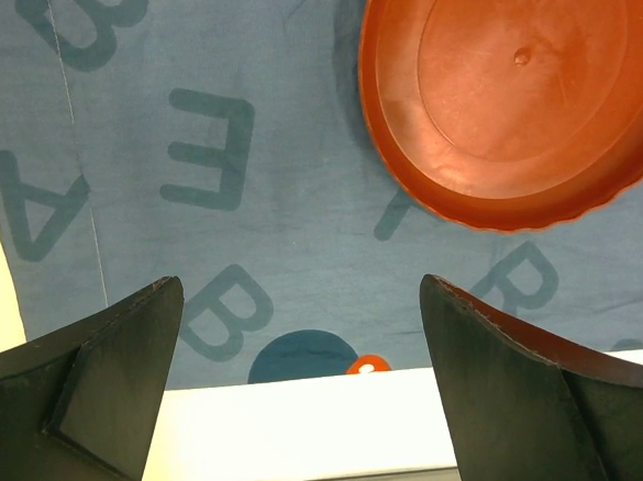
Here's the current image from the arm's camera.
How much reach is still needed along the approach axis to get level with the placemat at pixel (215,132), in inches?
3.8 in
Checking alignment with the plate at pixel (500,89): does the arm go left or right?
right
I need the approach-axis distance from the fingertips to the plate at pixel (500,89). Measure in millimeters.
115 mm
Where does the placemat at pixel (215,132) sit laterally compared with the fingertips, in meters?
left: 0.043 m
